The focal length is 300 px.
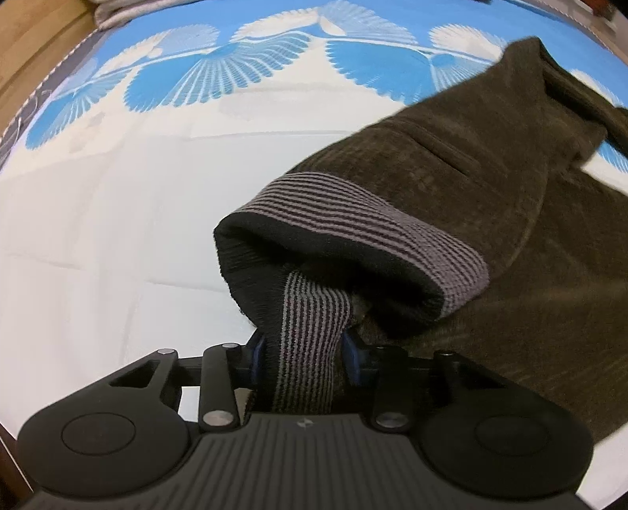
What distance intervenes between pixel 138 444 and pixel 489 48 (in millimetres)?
597

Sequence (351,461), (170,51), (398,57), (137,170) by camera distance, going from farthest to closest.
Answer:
(170,51) → (398,57) → (137,170) → (351,461)

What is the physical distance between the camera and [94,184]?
9.83 inches

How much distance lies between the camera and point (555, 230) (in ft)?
0.568

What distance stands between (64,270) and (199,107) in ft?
0.742

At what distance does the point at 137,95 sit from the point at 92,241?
0.778ft

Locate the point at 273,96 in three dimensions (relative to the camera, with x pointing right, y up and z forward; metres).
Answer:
(-0.043, 0.170, 0.280)

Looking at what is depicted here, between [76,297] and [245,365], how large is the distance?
0.704 ft

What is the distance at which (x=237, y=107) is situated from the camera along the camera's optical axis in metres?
0.275

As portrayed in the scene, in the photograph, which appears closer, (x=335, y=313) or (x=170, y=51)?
(x=335, y=313)

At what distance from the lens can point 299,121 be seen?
0.259 metres

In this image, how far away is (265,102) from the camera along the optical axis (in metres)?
0.276

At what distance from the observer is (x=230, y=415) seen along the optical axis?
0.060 metres

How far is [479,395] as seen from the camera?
0.063 metres

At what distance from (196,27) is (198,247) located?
0.507 meters

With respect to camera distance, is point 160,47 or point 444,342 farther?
point 160,47

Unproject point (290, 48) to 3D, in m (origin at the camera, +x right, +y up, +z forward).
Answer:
(-0.030, 0.280, 0.327)

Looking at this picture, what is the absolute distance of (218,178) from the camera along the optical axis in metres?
0.236

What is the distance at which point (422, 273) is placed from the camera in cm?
11.3

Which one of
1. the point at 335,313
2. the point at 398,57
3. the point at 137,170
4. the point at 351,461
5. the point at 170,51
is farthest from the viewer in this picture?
the point at 170,51

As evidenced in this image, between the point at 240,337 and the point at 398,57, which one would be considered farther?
the point at 398,57

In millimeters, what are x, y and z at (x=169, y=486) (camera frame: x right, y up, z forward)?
(-25, -41, 35)

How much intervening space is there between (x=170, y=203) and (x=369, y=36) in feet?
1.188
